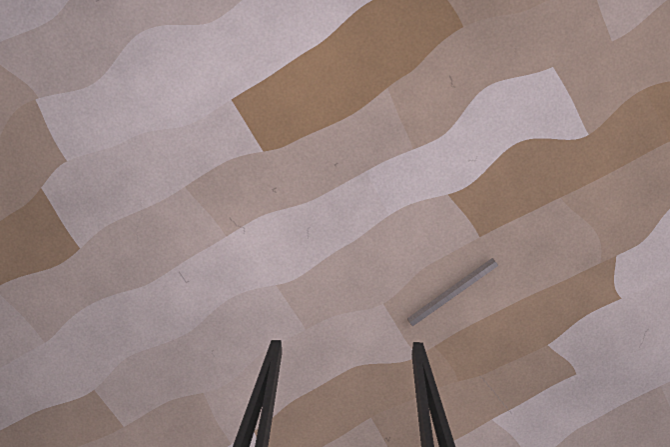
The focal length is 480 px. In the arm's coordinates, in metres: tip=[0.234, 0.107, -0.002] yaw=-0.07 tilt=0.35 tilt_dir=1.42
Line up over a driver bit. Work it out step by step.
Driver bit: at (452, 292)
Spot straight below the gripper: (345, 269)
Gap right in the image: about 0.039 m
Gap up in the image: about -0.006 m
Image right, in the arm's axes = (cos(yaw), sin(yaw)) = (cos(-0.07), sin(-0.07)) = (0.998, -0.070)
Image up, in the arm's axes = (-sin(yaw), cos(yaw)) = (0.070, 0.998)
Move = gap right * image right + gap up * image up = 0.039 * (0.998, -0.070) + (-0.006) * (0.070, 0.998) = (0.039, -0.009) m
Goal = tip + move = (0.234, 0.107) + (0.039, -0.009) = (0.273, 0.098) m
Distance to move = sqrt(0.039^2 + (-0.009)^2) = 0.040 m
Lined up to begin with (within 0.02 m)? 0.040 >= 0.02, so no
